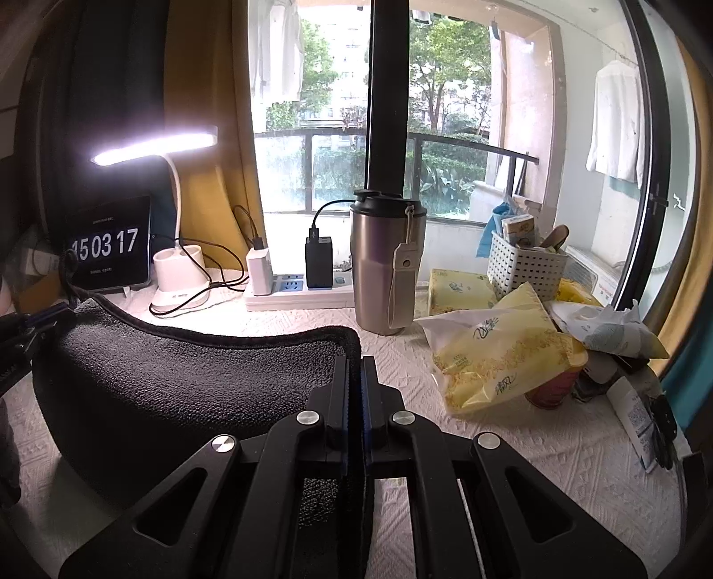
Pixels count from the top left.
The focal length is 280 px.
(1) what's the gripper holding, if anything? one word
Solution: Nothing
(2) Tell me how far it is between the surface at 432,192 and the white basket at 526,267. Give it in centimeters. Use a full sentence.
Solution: The Euclidean distance from the surface at 432,192 to the white basket at 526,267 measures 194.8 cm.
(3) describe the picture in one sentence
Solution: A black gripper reaches over a white-covered table by a window, with a dark fuzzy item with black trim, a lit lamp, a digital clock display, a metal tumbler, a yellow tissue pack and a white basket on it.
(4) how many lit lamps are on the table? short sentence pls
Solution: There is one lit lamp on the table.
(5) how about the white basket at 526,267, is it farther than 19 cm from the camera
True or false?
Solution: true
